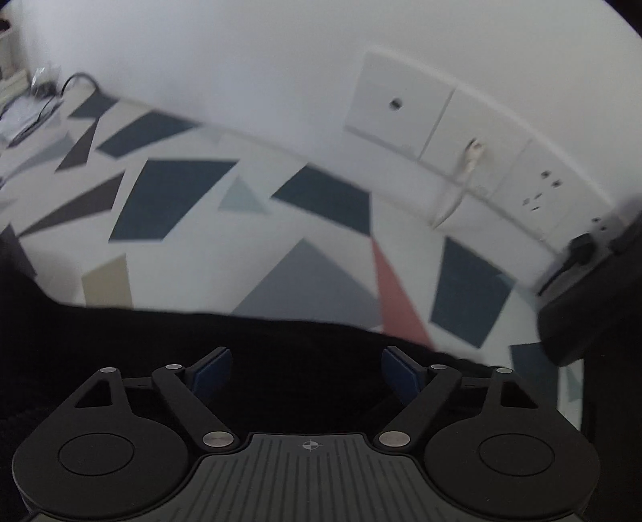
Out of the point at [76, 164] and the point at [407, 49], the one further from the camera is the point at [76, 164].
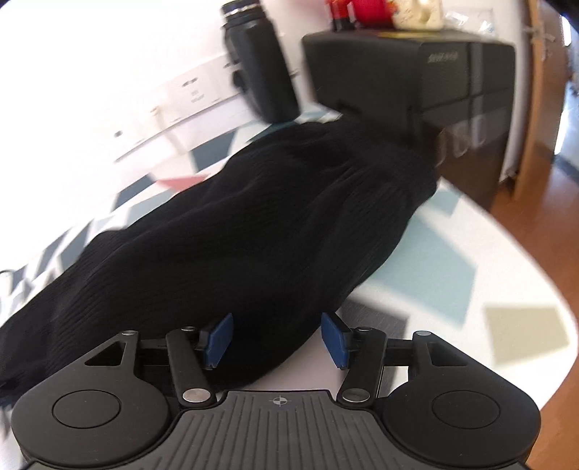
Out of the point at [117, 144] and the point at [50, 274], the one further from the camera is the point at [117, 144].
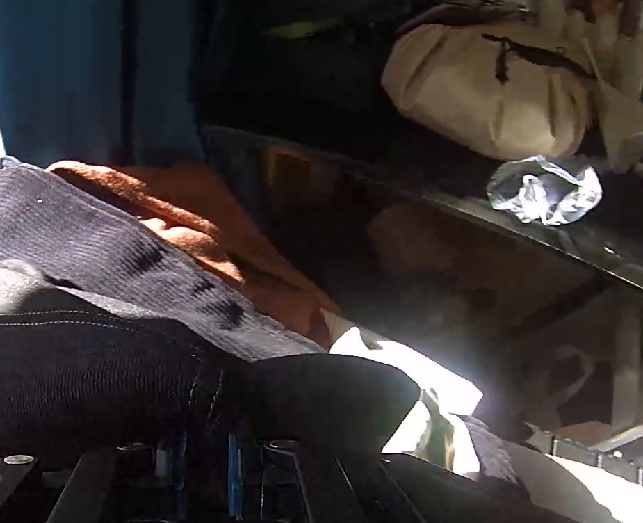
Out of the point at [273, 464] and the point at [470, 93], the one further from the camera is the point at [470, 93].
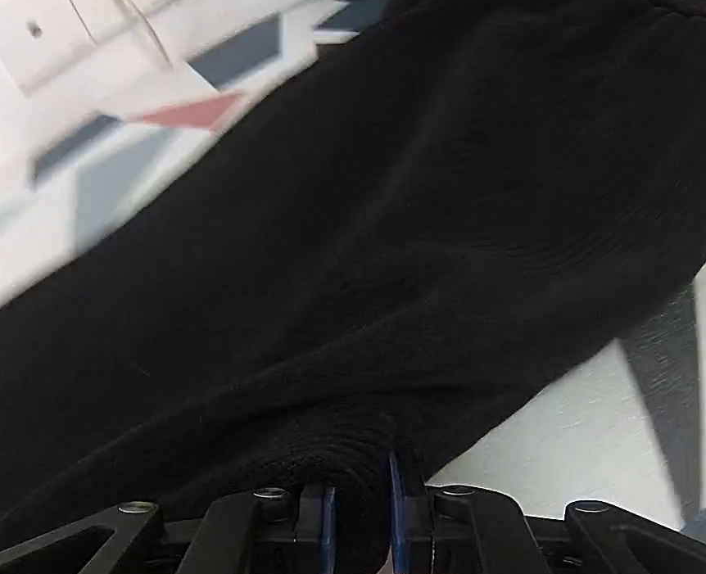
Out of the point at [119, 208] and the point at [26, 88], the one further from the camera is the point at [26, 88].
